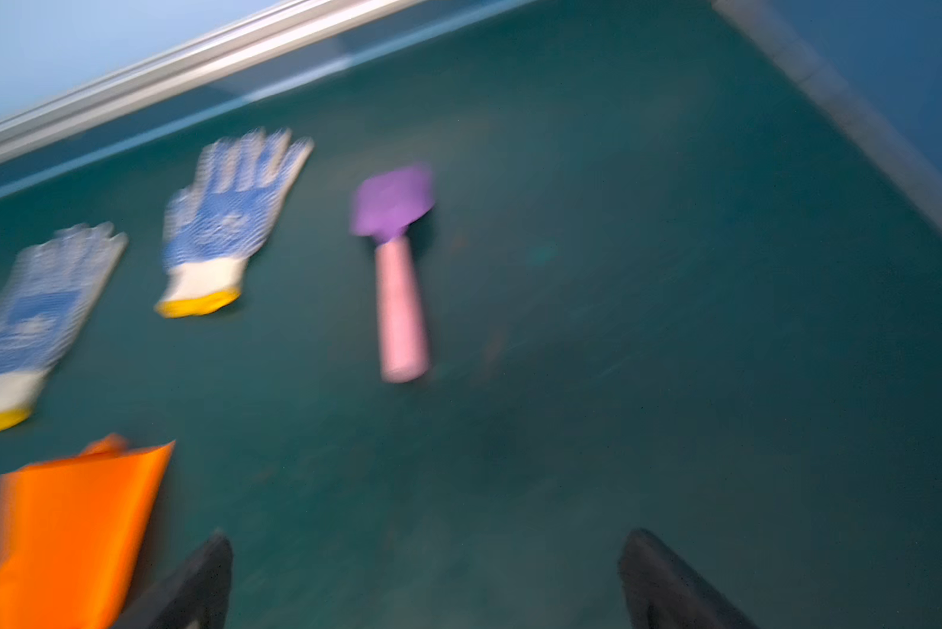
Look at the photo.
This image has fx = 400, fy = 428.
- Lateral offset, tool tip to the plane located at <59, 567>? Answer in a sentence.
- The sideways correction needed to align the end effector with the plane located at <59, 567> is 9.3 inches left.
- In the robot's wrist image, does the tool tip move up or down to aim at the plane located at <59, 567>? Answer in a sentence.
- In the wrist camera image, pointing straight at the plane located at <59, 567> requires the gripper to move down.
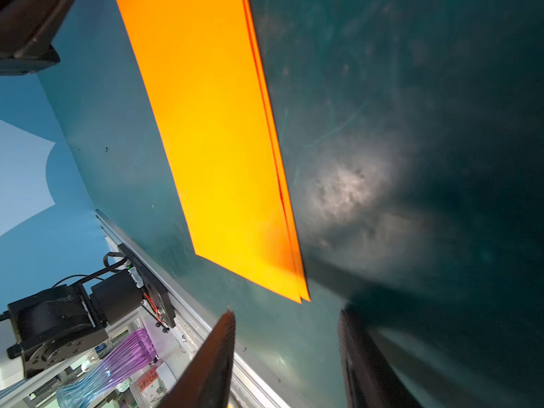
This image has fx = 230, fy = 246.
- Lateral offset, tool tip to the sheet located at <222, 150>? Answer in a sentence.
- The sideways correction needed to align the end effector with the sheet located at <222, 150> is 1.1 inches left.
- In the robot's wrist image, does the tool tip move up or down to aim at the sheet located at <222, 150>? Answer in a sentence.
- In the wrist camera image, pointing straight at the sheet located at <222, 150> requires the gripper to move up.
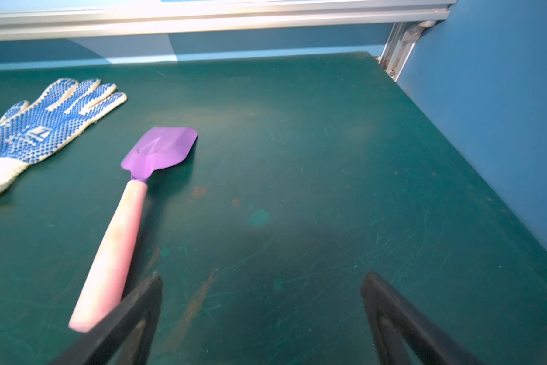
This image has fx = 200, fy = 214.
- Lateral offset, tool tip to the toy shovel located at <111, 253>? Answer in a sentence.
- The sideways correction needed to align the end effector with the toy shovel located at <111, 253> is 4.1 inches left.
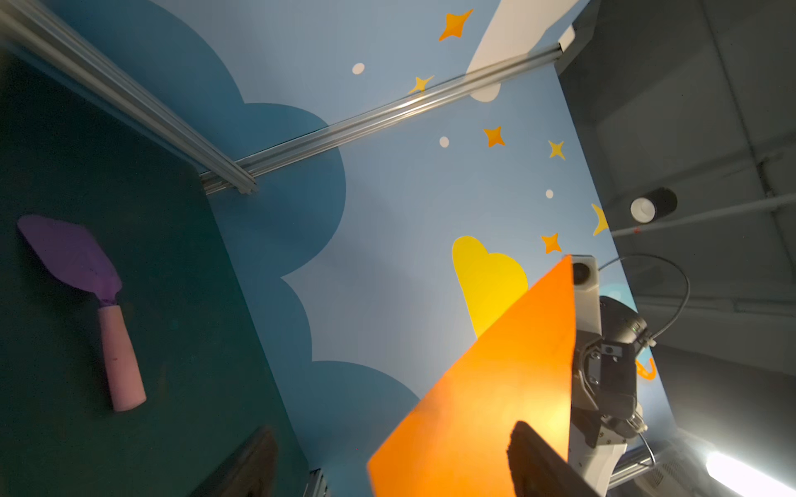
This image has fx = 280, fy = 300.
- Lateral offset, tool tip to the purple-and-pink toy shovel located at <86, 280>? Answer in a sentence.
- The sideways correction needed to align the end effector with the purple-and-pink toy shovel located at <86, 280> is 11.7 inches left.
